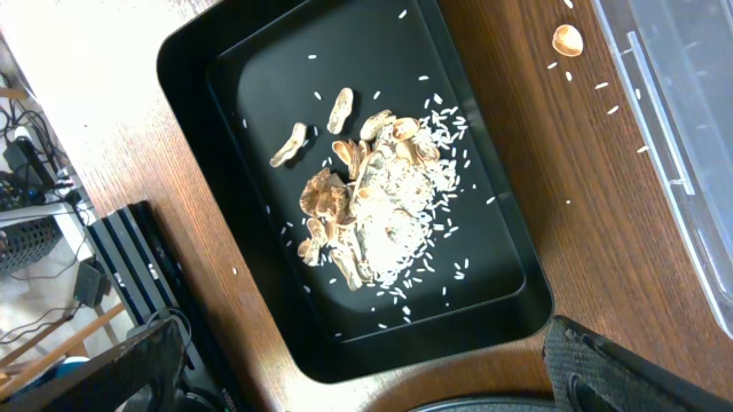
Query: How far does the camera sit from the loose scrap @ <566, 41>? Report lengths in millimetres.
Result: Approx. 225mm.
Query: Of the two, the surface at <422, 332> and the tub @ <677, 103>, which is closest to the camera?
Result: The tub @ <677, 103>.
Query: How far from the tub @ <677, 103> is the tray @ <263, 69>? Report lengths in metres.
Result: Approx. 0.269m.
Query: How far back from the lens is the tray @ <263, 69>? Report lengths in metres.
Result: Approx. 0.273m.
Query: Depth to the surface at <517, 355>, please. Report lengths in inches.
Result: Approx. 10.9in.
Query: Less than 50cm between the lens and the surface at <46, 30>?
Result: Yes.
